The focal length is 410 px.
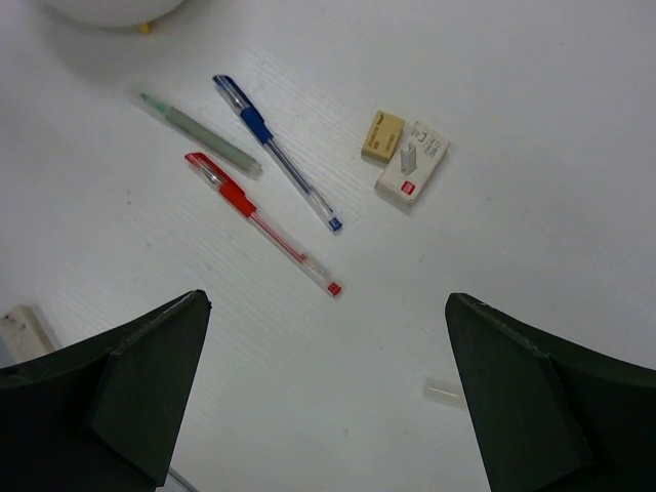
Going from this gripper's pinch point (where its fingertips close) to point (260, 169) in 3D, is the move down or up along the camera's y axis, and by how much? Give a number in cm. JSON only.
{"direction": "up", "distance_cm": 7.6}

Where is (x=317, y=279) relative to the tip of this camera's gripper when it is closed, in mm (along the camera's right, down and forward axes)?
(-5, 4, 138)

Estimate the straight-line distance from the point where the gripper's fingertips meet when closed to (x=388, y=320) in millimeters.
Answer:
145

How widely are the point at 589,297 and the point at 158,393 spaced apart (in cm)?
29.3

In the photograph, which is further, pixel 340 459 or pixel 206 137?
pixel 206 137

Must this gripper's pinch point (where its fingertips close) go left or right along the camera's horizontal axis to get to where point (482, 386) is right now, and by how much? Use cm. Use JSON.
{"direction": "right", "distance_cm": 4.5}

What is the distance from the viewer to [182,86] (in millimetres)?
306

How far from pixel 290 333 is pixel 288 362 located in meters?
0.020

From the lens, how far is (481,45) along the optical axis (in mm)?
311

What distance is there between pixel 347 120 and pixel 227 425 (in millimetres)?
234

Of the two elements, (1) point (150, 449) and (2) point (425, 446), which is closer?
(1) point (150, 449)

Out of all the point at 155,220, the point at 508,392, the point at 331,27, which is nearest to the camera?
the point at 508,392

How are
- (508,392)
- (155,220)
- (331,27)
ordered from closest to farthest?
(508,392) < (155,220) < (331,27)

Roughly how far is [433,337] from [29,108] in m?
0.346

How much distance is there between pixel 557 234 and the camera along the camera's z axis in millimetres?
291

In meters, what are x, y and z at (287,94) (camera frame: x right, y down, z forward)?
(-0.028, -0.113, 0.306)

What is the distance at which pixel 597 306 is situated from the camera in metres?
0.284

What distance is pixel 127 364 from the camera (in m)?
0.092

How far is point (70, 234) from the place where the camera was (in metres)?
0.291

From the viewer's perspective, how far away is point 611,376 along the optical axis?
0.070 meters

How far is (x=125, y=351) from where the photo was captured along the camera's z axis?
3.59 inches

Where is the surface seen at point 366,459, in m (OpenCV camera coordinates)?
(0.028, 0.146, 0.271)

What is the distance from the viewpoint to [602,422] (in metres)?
0.064

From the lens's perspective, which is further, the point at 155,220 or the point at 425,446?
the point at 155,220

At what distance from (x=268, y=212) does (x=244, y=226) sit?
2.0 cm

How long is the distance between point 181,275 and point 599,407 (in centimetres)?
26.7

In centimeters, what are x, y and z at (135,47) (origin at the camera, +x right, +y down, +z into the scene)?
(-14.7, -15.3, 31.1)
